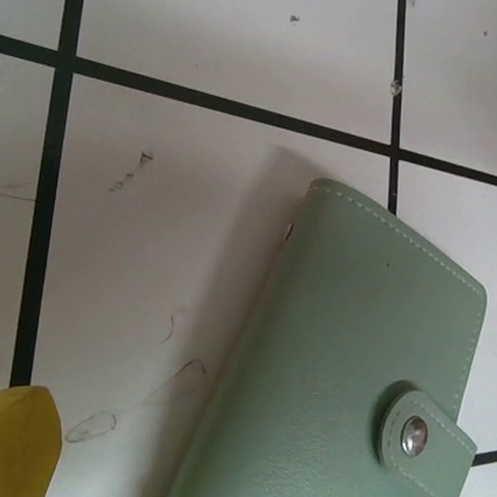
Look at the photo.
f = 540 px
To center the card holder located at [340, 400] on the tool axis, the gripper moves 4 millimetres to the right and 28 millimetres down.
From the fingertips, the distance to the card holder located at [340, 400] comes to 43 millimetres.
